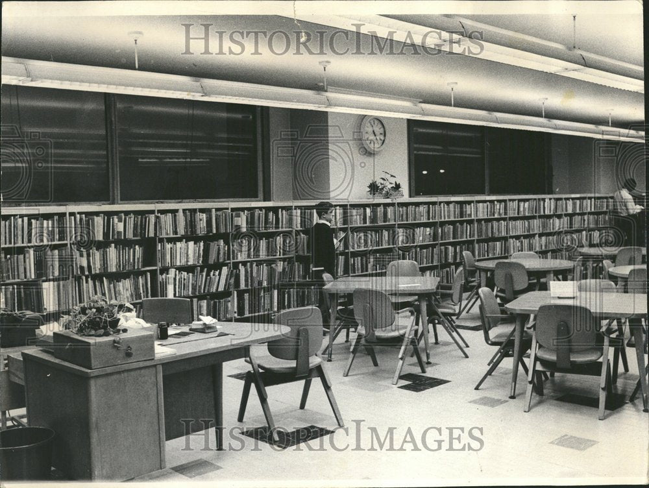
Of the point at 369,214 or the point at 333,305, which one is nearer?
the point at 333,305

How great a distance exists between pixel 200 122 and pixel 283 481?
601 centimetres

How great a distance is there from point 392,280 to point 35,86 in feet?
15.1

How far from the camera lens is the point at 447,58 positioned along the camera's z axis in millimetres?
7945

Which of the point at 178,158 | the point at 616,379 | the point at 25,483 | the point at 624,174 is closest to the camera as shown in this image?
the point at 25,483

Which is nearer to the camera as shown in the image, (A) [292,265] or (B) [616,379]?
(B) [616,379]

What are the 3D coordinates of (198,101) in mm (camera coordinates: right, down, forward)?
(-1735, -1968, 8578)

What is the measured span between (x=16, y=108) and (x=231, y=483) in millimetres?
5155

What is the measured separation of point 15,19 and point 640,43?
22.5 ft

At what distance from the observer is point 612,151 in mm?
17484

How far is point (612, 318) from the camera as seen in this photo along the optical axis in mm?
5191

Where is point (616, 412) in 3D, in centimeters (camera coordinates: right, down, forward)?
(230, 133, 489)

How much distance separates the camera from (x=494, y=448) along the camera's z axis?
4211mm

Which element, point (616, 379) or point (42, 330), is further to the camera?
point (616, 379)

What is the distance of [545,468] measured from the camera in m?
3.85

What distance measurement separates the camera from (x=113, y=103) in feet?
24.9

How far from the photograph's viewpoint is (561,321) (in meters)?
4.79

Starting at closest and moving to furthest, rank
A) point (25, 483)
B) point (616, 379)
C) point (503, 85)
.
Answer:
point (25, 483) → point (616, 379) → point (503, 85)

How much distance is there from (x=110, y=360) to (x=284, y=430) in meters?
1.63

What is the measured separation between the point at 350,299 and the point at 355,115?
9.45 feet

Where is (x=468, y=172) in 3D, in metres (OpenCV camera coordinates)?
(2.88, -1.42, 12.39)

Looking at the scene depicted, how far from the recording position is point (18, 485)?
3.48 metres

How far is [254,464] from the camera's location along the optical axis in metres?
4.04
